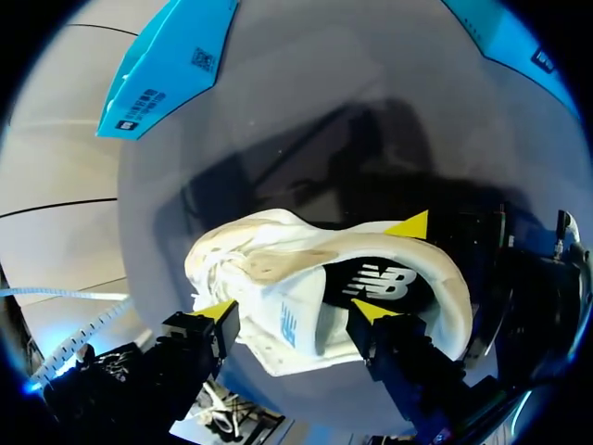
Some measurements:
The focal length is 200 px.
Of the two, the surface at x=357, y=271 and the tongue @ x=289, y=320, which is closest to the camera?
The tongue @ x=289, y=320.
